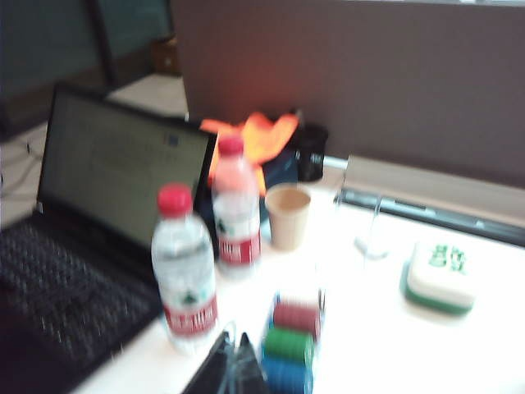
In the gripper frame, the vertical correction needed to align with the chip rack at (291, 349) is 28 centimeters down.
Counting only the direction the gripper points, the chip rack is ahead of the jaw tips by 22 centimeters.
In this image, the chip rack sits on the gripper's right.
